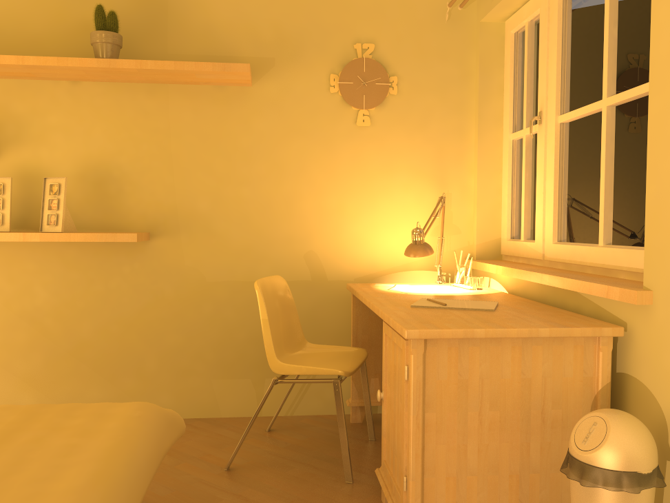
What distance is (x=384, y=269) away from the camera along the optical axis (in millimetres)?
3285

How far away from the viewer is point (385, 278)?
329cm

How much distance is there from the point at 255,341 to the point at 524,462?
1694 millimetres

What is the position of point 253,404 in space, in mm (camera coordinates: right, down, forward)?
(-435, 809, 3243)

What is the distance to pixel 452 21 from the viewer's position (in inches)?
128

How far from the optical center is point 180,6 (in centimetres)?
311

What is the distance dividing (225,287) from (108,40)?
1.31m

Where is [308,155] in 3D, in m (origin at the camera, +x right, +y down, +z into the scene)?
(-0.14, -0.51, 3.22)

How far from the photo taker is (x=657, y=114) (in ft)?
5.69

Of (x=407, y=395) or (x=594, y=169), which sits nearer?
(x=407, y=395)

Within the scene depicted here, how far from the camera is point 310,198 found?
323 cm

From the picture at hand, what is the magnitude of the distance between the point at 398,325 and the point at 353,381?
4.36ft

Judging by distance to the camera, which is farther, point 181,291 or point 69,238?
point 181,291

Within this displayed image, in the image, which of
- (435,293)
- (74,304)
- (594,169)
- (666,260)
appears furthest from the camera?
(74,304)

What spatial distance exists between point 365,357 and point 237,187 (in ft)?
3.69

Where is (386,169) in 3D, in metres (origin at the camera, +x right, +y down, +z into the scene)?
(0.28, -0.44, 3.26)

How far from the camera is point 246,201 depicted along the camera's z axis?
3192 millimetres

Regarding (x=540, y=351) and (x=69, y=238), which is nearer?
(x=540, y=351)

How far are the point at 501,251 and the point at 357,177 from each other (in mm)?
864

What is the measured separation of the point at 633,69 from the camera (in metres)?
2.11

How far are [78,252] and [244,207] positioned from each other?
870mm

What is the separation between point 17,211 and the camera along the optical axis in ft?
10.1

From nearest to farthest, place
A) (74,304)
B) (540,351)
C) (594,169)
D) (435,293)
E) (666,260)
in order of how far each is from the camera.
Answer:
(666,260), (540,351), (594,169), (435,293), (74,304)
